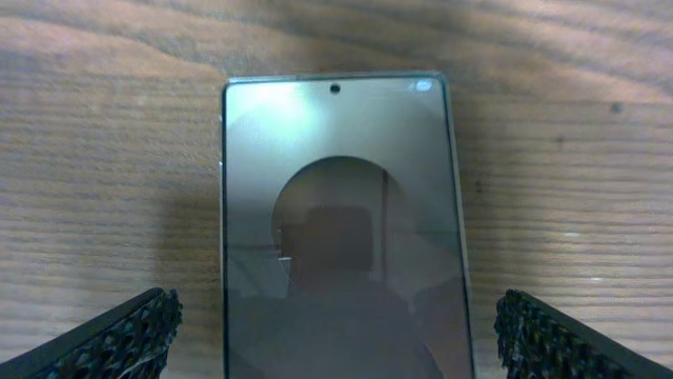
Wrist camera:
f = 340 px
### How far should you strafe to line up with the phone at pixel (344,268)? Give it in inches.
right 0.1 in

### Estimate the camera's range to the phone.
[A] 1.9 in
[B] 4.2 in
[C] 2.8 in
B

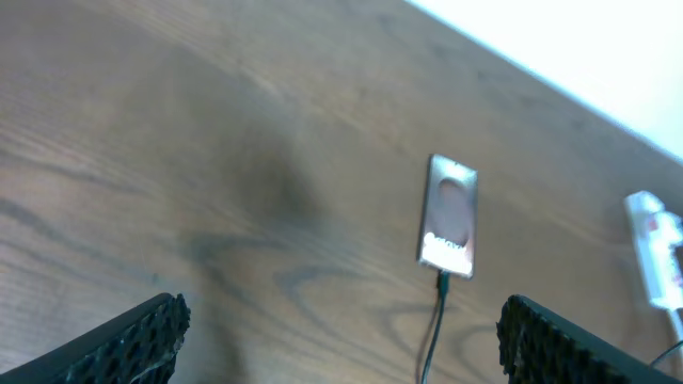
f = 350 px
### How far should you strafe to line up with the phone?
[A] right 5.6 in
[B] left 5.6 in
A

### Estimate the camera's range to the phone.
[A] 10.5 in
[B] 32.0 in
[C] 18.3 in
C

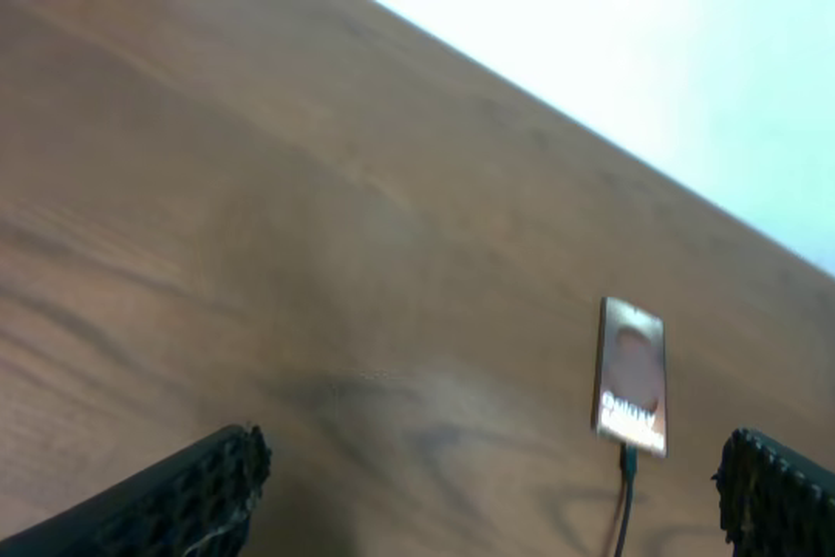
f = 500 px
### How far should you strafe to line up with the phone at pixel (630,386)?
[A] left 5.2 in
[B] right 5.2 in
B

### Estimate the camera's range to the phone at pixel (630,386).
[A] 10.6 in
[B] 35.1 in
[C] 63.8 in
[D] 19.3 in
D

